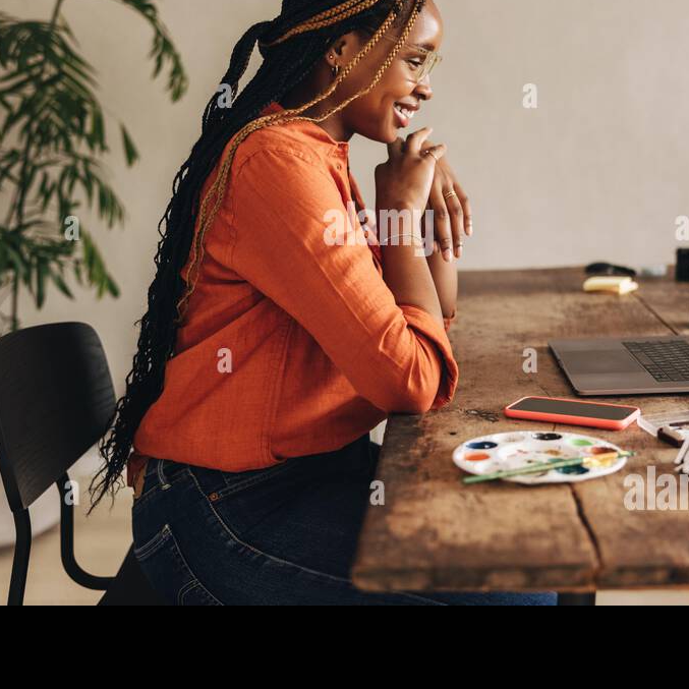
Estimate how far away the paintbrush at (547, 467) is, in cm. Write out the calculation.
Edges: (465, 482), (629, 452)
Actual size parallel to the image plane ≈ 17.0 cm
Size in pixels = √((629 − 465)² + (482 − 452)²) = 167 px
Focal length ≈ 950 px
Depth = focal length × actual size / size in pixels = 950 × 17.0 / 167 = 96.7 cm
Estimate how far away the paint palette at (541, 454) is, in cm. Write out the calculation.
Edges: (451, 456), (628, 456)
Actual size parallel to the image plane ≈ 18.9 cm
Size in pixels = 628 − 451 = 177 px
Depth = focal length × actual size / size in pixels = 950 × 18.9 / 177 = 101.4 cm
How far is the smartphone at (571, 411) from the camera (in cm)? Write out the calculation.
Edges: (508, 404), (637, 420)
Actual size parallel to the image plane ≈ 15.7 cm
Size in pixels = √((637 − 508)² + (420 − 404)²) = 130 px
Depth = focal length × actual size / size in pixels = 950 × 15.7 / 130 = 114.7 cm
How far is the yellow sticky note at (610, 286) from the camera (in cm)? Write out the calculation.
Edges: (582, 283), (638, 286)
Actual size parallel to the image plane ≈ 12.5 cm
Size in pixels = √((638 − 582)² + (286 − 283)²) = 56 px
Depth = focal length × actual size / size in pixels = 950 × 12.5 / 56 = 212.1 cm
